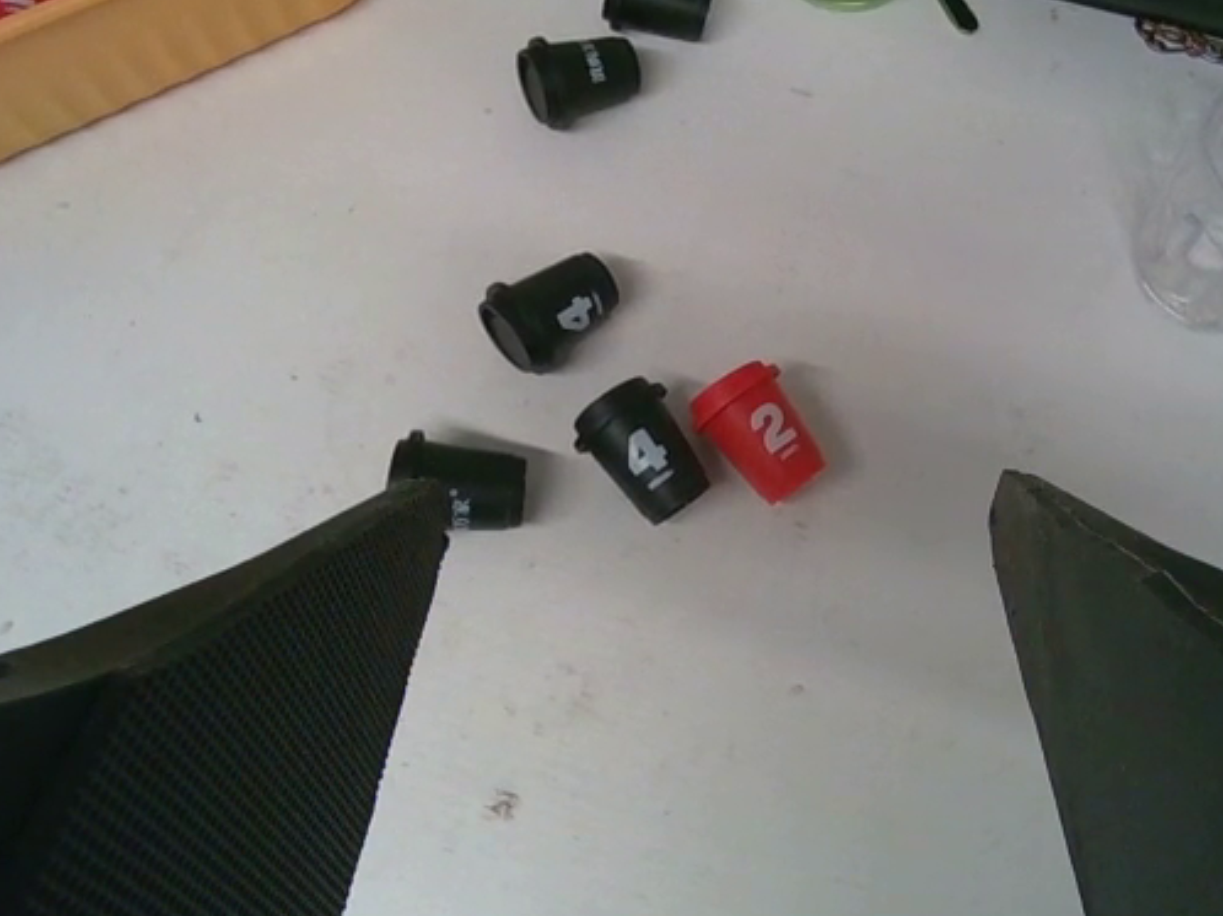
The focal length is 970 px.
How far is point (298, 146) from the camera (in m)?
0.394
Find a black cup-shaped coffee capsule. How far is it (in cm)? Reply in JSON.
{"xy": [627, 430], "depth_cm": 31.2}
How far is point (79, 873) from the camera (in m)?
0.068
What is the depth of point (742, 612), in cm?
32.0
